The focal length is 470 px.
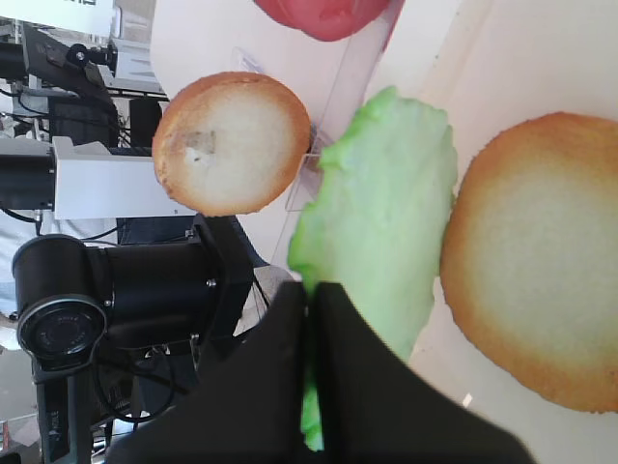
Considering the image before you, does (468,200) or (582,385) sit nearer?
(582,385)

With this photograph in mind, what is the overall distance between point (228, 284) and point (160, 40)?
339 millimetres

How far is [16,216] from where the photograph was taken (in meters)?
0.939

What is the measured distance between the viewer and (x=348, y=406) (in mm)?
65

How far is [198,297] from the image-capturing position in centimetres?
43.2

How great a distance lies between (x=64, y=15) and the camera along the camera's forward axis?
227.8 centimetres

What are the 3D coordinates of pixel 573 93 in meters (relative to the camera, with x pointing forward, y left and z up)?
(0.172, -0.095, 0.045)

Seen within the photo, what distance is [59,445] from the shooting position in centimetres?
46.2

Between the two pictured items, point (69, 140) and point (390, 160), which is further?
point (69, 140)

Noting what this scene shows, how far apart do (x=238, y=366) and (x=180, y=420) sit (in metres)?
0.018

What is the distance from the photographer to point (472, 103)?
209 mm

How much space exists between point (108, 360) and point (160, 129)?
283mm

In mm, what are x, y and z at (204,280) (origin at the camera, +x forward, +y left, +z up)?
(433, 99, -59)

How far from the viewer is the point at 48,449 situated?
45.9cm

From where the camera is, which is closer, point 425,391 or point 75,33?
point 425,391

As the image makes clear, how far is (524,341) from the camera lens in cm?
17.3

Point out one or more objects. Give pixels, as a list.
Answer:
- white placard (86, 14)

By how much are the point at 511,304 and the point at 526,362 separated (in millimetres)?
21
